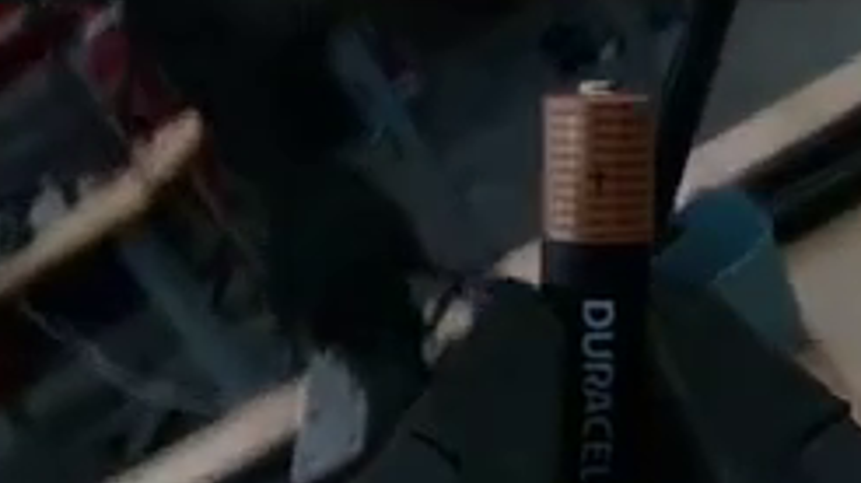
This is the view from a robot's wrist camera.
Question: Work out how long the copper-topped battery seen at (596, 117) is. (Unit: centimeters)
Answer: I make the copper-topped battery seen at (596, 117) about 1.4 centimeters.

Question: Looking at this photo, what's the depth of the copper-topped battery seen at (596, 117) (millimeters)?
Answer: 98 millimeters from the camera.

